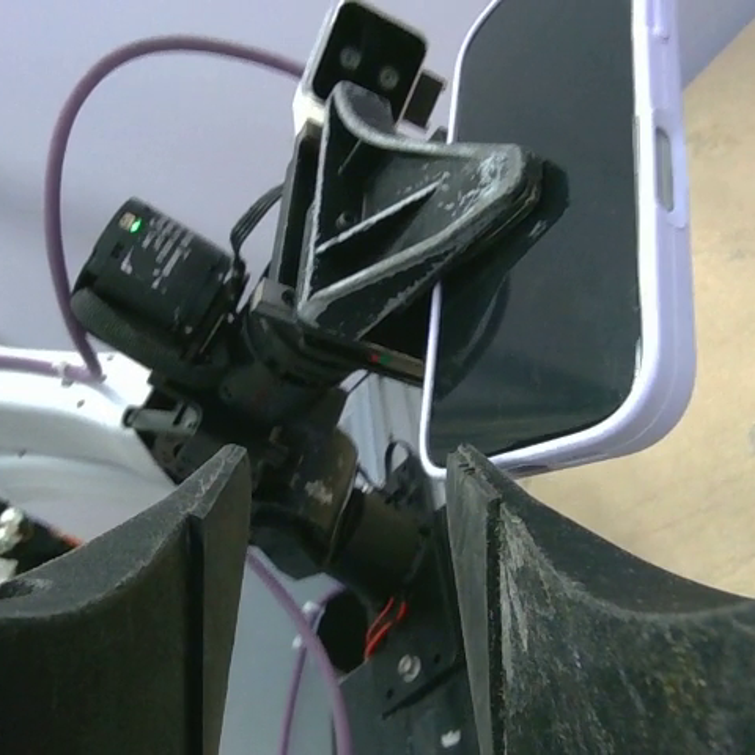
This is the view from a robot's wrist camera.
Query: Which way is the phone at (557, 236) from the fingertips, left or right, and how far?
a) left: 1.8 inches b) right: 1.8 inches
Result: b
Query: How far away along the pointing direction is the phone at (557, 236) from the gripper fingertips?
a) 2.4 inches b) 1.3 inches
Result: b
